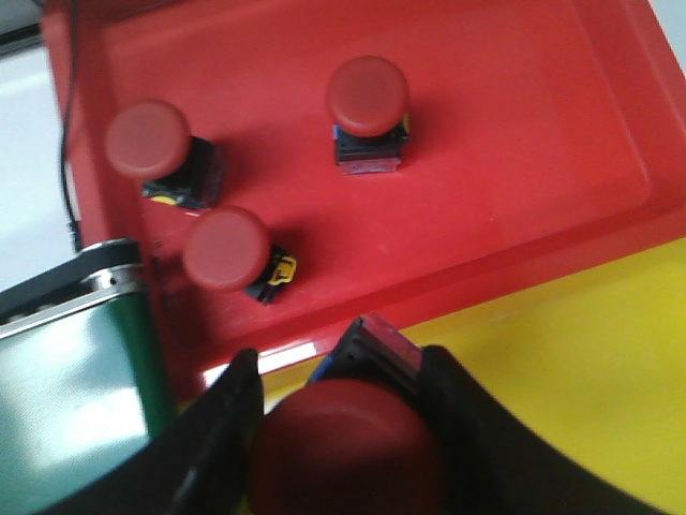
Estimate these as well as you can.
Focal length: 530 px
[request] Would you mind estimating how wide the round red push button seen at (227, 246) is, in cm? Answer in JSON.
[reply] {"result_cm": 3.7}
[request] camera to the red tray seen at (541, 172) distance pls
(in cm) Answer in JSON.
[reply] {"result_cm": 30.9}
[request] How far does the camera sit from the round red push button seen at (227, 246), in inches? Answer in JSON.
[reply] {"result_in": 9.0}
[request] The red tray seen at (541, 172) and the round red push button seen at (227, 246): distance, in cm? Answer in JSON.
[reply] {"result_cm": 18.9}
